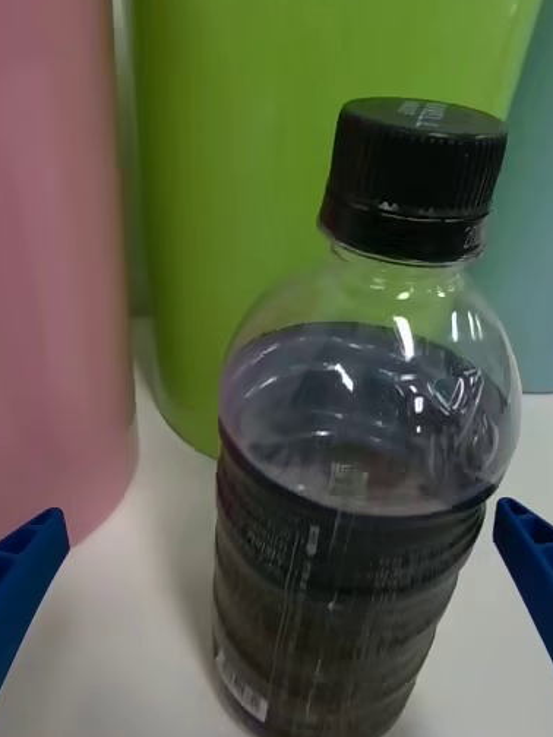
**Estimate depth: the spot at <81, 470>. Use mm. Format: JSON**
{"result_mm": 220}

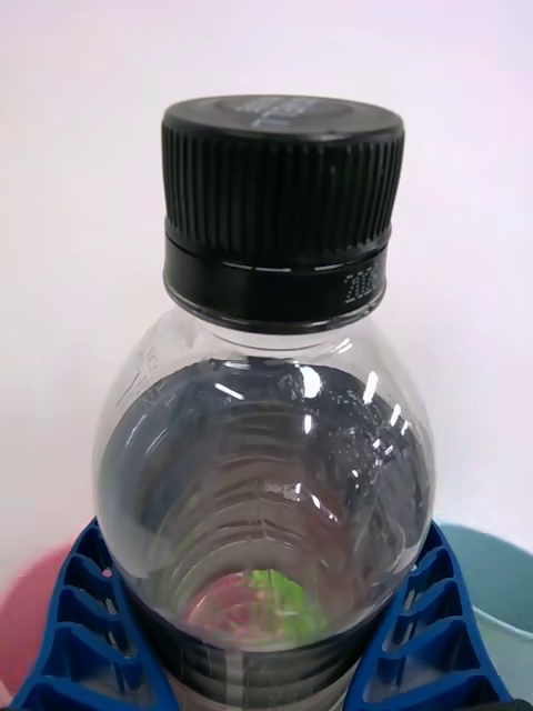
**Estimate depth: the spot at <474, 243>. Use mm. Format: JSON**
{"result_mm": 426}

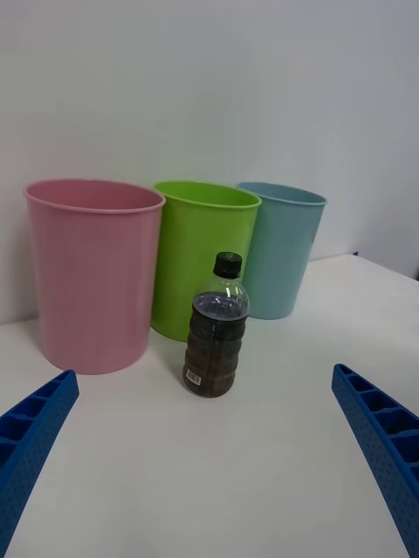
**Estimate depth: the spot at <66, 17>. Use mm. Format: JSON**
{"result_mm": 410}

